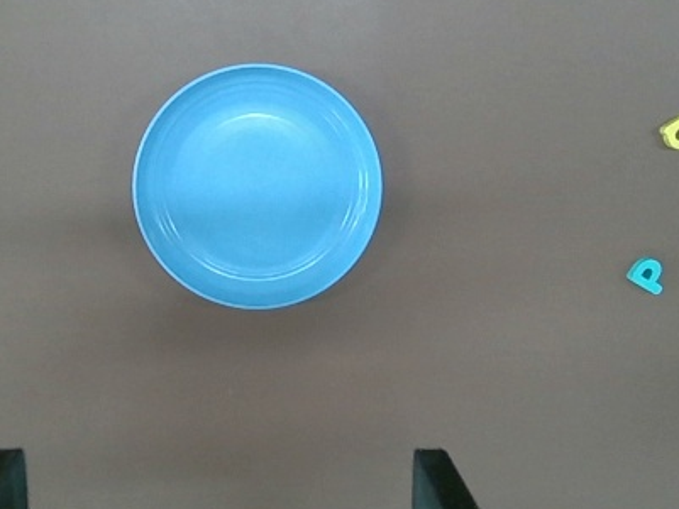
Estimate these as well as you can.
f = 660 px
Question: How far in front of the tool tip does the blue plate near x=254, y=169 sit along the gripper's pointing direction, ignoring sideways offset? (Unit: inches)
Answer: 14.9 in

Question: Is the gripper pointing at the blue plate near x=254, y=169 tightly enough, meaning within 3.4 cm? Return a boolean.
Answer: false

